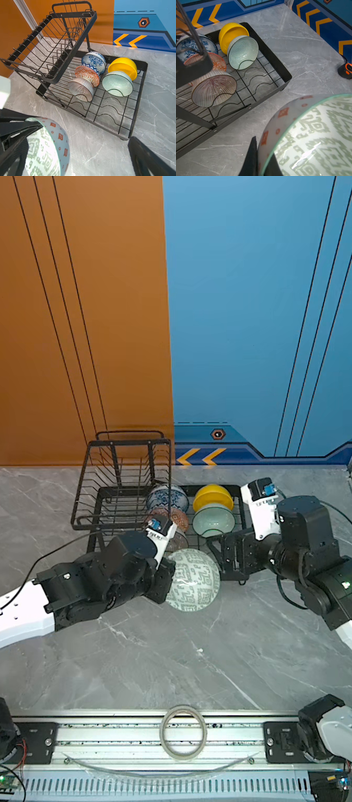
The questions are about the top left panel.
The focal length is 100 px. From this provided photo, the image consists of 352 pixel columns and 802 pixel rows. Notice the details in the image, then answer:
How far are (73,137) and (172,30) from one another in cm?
58.5

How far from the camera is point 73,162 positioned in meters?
0.350

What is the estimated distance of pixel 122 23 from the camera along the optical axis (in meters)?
0.499

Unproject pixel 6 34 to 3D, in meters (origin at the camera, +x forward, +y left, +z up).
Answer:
(0.589, 0.531, 0.324)

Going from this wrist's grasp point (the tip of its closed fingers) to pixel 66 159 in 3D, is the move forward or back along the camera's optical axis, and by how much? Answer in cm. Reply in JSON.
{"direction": "forward", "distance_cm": 5.8}

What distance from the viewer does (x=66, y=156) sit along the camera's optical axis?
153mm

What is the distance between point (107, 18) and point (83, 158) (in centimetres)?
59.3

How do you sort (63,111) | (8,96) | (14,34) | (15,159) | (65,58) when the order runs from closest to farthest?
(15,159)
(8,96)
(65,58)
(63,111)
(14,34)

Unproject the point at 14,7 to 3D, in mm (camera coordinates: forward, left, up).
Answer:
(587, 478, 493)

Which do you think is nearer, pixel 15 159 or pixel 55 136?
pixel 15 159

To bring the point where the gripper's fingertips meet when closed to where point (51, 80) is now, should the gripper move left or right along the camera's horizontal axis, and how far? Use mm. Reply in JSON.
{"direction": "left", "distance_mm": 73}

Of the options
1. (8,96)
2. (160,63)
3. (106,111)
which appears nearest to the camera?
(8,96)

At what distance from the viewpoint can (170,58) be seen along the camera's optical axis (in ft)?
1.571

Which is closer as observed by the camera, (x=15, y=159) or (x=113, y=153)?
(x=15, y=159)

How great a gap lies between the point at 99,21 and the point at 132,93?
1.287 ft

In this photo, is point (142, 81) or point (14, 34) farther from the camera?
point (14, 34)

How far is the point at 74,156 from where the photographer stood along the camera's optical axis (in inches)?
14.07

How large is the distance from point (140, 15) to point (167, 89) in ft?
1.028

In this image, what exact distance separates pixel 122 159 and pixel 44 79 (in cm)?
33.5

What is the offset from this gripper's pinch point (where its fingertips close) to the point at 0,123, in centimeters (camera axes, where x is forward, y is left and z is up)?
(5.0, 12.7, -0.5)

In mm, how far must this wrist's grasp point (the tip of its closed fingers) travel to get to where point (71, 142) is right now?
326

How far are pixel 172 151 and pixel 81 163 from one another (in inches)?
11.21

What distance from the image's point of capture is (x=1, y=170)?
0.058 metres

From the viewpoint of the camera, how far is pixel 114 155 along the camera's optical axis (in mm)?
342

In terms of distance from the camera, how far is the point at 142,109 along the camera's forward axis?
0.395 m

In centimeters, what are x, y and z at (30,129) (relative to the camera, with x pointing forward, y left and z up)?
(18.9, 11.5, -7.7)

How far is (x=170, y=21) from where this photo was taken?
1.385 feet
